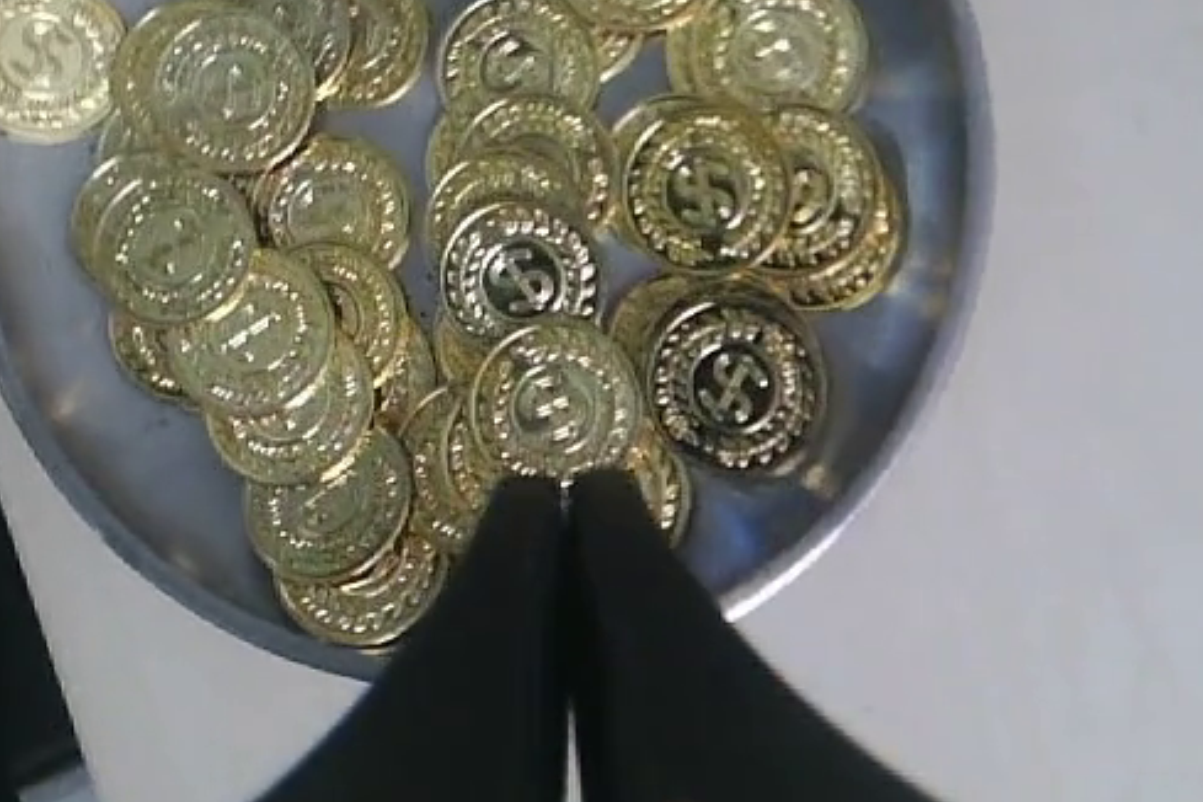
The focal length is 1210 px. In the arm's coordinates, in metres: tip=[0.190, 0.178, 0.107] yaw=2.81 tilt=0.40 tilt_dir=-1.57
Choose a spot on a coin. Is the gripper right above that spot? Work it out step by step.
Coin: at (544, 397)
Going straight down, the gripper lands at: (611, 406)
Offset right in the image ≈ -0.013 m
Offset up in the image ≈ 0.001 m
Image right, in the arm's axes = (cos(yaw), sin(yaw)) = (cos(2.81), sin(2.81)) = (-0.946, 0.326)
Image up, in the arm's axes = (-sin(yaw), cos(yaw)) = (-0.326, -0.946)
Move = offset right × image right + offset up × image up = -0.013 × (-0.946, 0.326) + 0.001 × (-0.326, -0.946) = (0.012, -0.005) m
New position = tip + move = (0.190, 0.178) + (0.012, -0.005) = (0.202, 0.173) m
Length of the move = √(0.012² + (-0.005)²) = 0.013 m
Lined up (within 0.02 m)? 0.013 < 0.02, so yes
